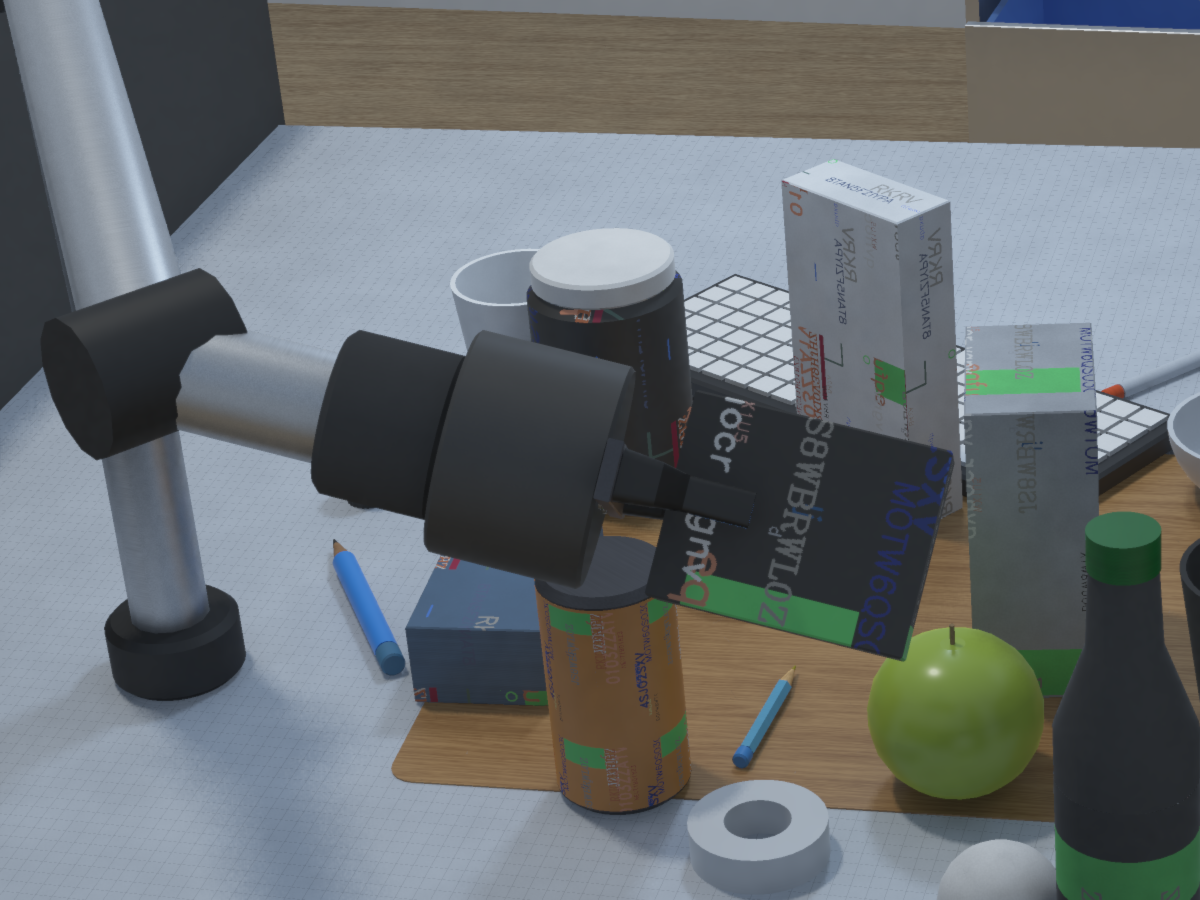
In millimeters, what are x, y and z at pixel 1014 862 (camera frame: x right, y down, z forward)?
(179, 178, 1334)

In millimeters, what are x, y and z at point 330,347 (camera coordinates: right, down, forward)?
(-174, -66, 1992)

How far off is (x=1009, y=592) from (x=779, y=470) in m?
0.45

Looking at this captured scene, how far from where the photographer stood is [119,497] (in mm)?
1582

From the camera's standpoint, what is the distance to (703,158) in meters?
2.22

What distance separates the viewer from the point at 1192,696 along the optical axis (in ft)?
5.04

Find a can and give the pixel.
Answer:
(614, 684)

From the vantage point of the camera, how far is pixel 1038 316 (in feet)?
6.36

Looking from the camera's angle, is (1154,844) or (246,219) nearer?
(1154,844)

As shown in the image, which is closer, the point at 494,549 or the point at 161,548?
the point at 494,549

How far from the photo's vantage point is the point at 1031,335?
1.55 meters

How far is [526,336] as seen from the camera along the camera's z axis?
5.873 ft

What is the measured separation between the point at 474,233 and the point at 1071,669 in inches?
28.62

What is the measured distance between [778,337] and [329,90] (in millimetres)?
2375

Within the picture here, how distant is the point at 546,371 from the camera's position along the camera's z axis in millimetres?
1094

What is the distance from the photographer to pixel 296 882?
1465mm

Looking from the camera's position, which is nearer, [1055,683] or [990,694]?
[990,694]

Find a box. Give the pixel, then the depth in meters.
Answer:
[806, 526], 1.093 meters

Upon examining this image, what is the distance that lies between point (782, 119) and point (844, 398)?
2276 mm
